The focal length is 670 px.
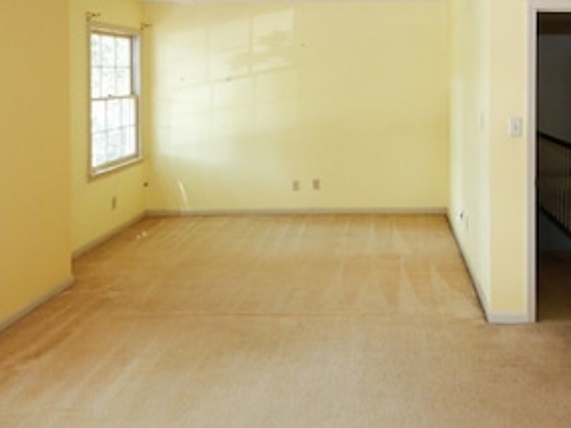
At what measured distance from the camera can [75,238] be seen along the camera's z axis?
250 inches

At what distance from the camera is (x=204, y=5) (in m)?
7.54

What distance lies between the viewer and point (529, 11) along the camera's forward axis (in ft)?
12.7

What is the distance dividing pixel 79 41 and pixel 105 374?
3.52 metres

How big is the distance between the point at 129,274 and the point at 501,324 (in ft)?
9.93

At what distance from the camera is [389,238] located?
258 inches

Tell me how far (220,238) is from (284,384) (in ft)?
11.4

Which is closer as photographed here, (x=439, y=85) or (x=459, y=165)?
(x=459, y=165)

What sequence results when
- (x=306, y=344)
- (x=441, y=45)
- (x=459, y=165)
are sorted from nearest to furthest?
(x=306, y=344)
(x=459, y=165)
(x=441, y=45)

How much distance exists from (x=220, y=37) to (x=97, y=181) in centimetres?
214

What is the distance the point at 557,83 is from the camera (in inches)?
349

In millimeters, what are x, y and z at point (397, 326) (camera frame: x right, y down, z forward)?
(715, 707, 4230)

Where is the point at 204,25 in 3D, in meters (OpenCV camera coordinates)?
(-0.88, -2.13, 7.61)

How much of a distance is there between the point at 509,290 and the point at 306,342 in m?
1.33

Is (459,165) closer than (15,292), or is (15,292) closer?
(15,292)

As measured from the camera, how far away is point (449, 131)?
23.4 feet

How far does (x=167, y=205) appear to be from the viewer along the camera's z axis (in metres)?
8.03

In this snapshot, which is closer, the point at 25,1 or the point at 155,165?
the point at 25,1

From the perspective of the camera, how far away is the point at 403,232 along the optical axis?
22.3ft

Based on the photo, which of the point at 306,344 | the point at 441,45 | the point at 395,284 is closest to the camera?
the point at 306,344

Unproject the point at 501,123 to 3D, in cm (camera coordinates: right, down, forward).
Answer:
(137, -57, 404)

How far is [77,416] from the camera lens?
337 cm

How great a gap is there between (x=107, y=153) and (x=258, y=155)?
1604 millimetres
